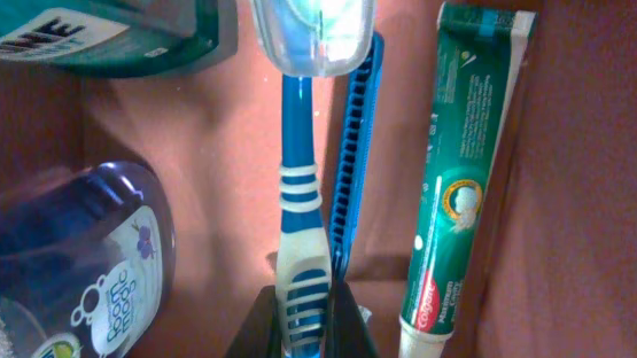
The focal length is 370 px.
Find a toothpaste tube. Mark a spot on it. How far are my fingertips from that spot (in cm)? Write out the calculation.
Where the fingertips would meet: at (286, 305), depth ≈ 9.5 cm
Toothpaste tube: at (482, 33), depth ≈ 13.0 cm
Forward = object depth - fingertip depth = 13.0 - 9.5 = 3.5 cm
Right of the fingertips ≈ 6.9 cm
Down from the fingertips ≈ -8.2 cm
Straight-line distance = √(forward² + right² + down²) = √(3.5² + 6.9² + (-8.2)²) = 11.3 cm
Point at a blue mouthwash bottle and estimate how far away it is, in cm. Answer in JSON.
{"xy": [105, 20], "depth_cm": 8.0}
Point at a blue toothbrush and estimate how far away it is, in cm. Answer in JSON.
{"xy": [304, 261], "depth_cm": 9.1}
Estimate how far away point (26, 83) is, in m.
0.144
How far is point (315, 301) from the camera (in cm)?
9.0
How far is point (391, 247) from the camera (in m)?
0.165
